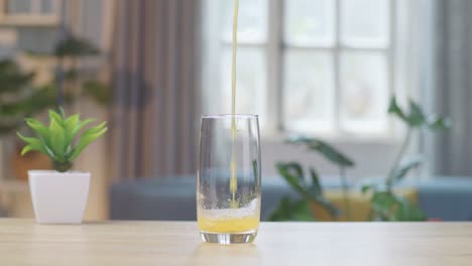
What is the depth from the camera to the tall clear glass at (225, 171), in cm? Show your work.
Opposite edges: (229, 114), (228, 243)
Real span across the line of sight ~ 13.9 cm
Span in pixels = sqrt((229 - 228)**2 + (243 - 114)**2) = 129 px
Focal length ~ 1070 px
Depth = focal length * real span / span in pixels = 1070 * 13.9 / 129 = 115.3 cm
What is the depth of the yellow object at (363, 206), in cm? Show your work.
Opposite edges: (311, 205), (418, 202)
Real span across the line of sight ~ 36.2 cm
Span in pixels = sqrt((418 - 311)**2 + (205 - 202)**2) = 107 px
Depth = focal length * real span / span in pixels = 1070 * 36.2 / 107 = 362.0 cm
